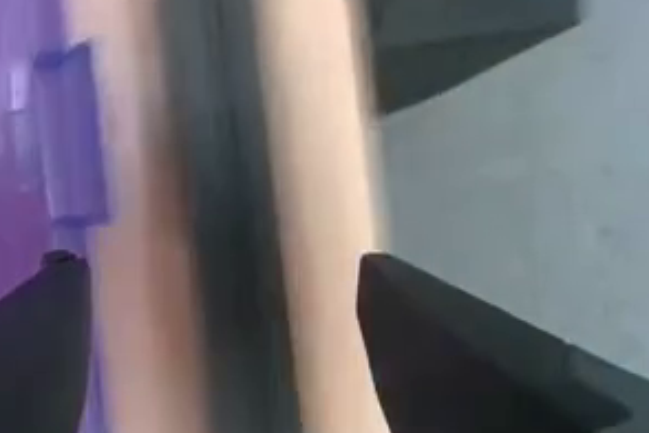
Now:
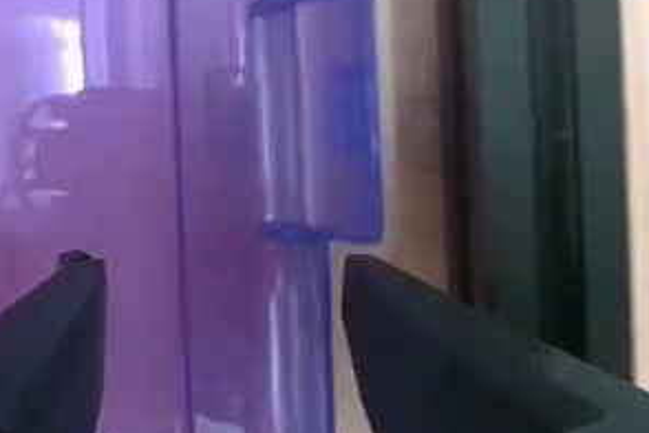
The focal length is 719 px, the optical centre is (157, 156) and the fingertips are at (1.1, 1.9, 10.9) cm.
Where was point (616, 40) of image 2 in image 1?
[259, 80]
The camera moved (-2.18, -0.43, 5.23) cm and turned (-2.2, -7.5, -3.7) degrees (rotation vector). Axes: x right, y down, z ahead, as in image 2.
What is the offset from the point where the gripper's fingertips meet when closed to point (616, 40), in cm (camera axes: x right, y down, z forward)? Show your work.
In image 1: (259, 80)
Lens distortion: small
With the camera's turn undone = (259, 80) rotated by (2.2, 7.5, 3.7) degrees = (364, 59)
Shift in x = 364 − 616 = -252 px
Pixels from centre = 364 − 157 = 207 px
Depth = (focal length × move right − pixels from centre × move ahead) ÷ shift = (719 × (-2.18) − 207 × 5.23) ÷ (-252) = (-1567.42 − 1082.61) ÷ (-252) = -2650.03 ÷ (-252) = 10.5 cm
Right of the camera = (x − centre x) × depth ÷ focal length = (616 − 157) × 10.5 ÷ 719 = 6.7 cm
Down from the camera = (y − centre y) × depth ÷ focal length = (40 − 156) × 10.5 ÷ 719 = -1.7 cm
Offset = (right, down, depth) − fingertips = (6.7, -1.7, 10.5) − (1.1, 1.9, 10.9) = (5.6, -3.6, -0.4) cm
Is that point where the fingertips would close? no
